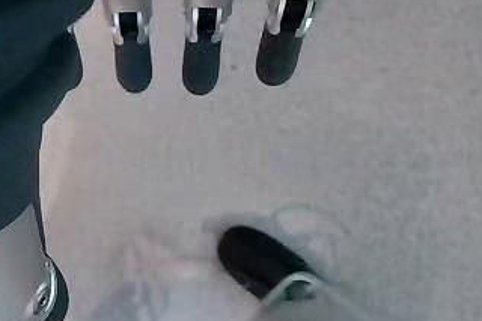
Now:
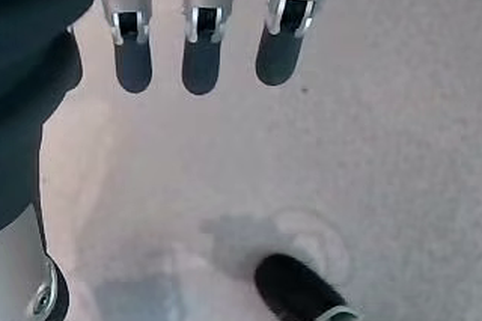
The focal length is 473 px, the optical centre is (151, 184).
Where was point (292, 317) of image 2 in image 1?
[258, 286]
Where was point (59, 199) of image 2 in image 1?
hidden
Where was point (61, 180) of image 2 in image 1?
hidden
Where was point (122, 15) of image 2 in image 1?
on the gripper
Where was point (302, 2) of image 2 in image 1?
on the gripper
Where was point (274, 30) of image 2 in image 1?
on the gripper
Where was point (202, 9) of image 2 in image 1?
on the gripper
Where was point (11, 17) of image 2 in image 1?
on the gripper
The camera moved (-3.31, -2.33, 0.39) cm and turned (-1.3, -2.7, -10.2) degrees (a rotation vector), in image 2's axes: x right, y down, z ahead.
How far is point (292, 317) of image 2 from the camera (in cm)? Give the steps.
In image 1: (258, 286)
Lens distortion: small
Without the rotation = (258, 286) rotated by (1.3, 2.7, 10.2) degrees = (262, 295)
Parallax in x = 262 - 292 = -30 px
Pixels from centre = 262 - 151 = 111 px
Depth = (focal length × move right - pixels from centre × move ahead) / parallax = (473 × (-3.31) - 111 × 0.39) / (-30) = (-1565.63 - 43.29) / (-30) = -1608.92 / (-30) = 53.6 cm
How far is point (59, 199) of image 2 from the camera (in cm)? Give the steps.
In image 1: hidden, so can't triangulate
Depth ≈ 66.5 cm
